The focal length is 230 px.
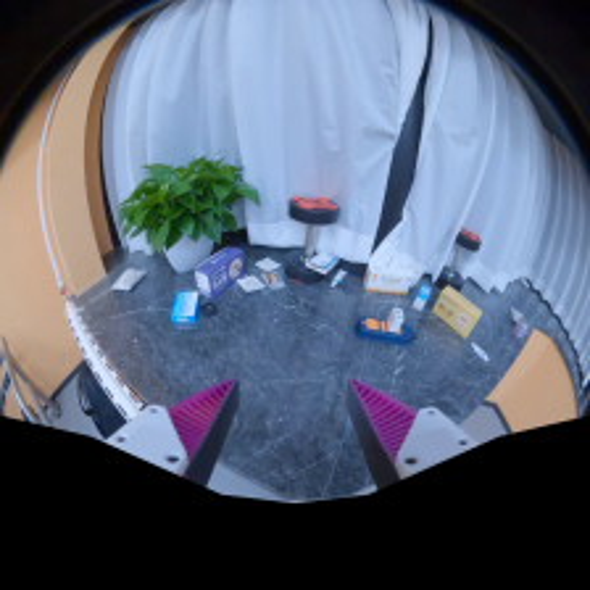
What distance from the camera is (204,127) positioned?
2.201 feet

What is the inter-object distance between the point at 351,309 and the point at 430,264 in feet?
1.558

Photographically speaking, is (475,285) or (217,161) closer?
(217,161)

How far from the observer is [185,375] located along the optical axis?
0.468 m

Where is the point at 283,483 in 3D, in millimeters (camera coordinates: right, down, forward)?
(-22, 337, 303)

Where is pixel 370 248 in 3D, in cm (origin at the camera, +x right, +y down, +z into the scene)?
(26.1, -15.8, 76.8)

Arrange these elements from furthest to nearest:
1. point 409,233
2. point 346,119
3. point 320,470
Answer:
point 409,233 > point 346,119 > point 320,470

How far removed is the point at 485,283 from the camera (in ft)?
2.857

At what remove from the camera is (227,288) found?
73.1cm

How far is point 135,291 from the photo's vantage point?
2.195 feet

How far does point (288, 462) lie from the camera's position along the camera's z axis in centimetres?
34.1

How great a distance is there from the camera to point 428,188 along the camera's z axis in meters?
0.596

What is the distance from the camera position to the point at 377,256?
0.771 metres

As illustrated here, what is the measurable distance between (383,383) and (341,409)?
0.432ft

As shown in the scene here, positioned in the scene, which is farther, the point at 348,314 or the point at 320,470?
the point at 348,314

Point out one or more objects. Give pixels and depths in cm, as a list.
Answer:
- small blue box (185, 306): 60.4 cm
- dark bottle (467, 243): 70.1 cm
- blue bottle (420, 296): 72.5 cm
- red-topped dark stand (317, 212): 64.0 cm
- small pale block (322, 264): 76.2 cm
- purple box (222, 269): 68.3 cm

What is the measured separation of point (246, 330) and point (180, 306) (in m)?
0.206

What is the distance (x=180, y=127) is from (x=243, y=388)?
36.24 inches
